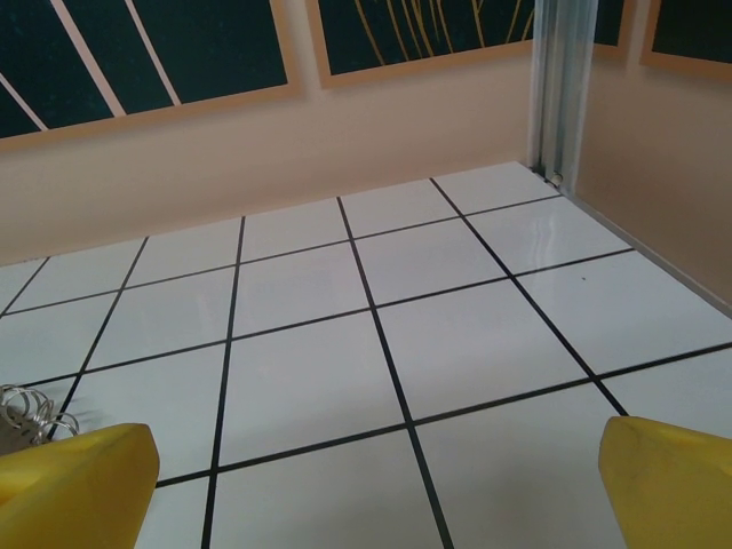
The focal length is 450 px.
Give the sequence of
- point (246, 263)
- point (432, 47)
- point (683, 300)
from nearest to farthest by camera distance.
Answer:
point (683, 300)
point (246, 263)
point (432, 47)

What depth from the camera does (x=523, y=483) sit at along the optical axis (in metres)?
0.195

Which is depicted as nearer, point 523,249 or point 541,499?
point 541,499

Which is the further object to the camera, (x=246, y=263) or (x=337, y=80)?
(x=337, y=80)

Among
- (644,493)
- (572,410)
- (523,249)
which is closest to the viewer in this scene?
(644,493)

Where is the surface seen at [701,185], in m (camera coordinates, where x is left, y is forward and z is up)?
(-0.249, 0.332, 0.069)

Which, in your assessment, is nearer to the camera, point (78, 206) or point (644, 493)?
point (644, 493)

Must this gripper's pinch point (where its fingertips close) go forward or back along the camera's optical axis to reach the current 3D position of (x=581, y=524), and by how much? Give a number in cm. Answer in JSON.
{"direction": "forward", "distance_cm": 8.5}

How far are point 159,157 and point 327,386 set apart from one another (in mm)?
328

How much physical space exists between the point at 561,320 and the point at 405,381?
10.4 centimetres

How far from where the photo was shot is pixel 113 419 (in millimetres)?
261

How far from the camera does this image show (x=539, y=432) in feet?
0.702

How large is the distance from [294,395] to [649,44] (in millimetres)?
387

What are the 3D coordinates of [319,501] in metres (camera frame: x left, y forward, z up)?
(0.021, 0.201, -0.099)

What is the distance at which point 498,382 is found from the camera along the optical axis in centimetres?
24.2

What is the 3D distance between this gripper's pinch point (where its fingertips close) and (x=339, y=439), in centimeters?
14.3

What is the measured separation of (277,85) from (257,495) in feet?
1.223

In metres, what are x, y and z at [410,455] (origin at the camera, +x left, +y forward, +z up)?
(-0.021, 0.214, -0.084)

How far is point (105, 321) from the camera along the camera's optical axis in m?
0.346

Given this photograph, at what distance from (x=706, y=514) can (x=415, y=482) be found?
0.496 ft

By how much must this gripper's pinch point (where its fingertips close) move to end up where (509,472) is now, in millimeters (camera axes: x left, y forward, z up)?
(-62, 107, -52)

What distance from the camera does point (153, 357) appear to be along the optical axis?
30.1 centimetres

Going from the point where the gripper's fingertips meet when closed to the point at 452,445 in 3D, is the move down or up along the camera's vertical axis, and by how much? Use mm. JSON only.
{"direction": "down", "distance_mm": 45}

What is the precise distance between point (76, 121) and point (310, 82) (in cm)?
22.7

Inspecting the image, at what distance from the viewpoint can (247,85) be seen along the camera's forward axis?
43.5 centimetres

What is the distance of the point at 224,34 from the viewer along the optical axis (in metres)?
0.411

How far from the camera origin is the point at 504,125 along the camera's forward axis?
496 mm
